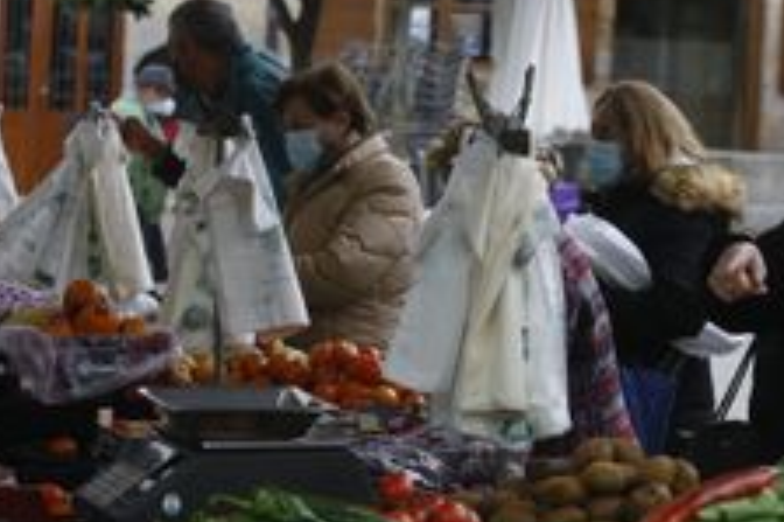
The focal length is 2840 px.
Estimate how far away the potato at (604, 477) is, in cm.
445.3
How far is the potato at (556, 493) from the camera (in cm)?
444.7
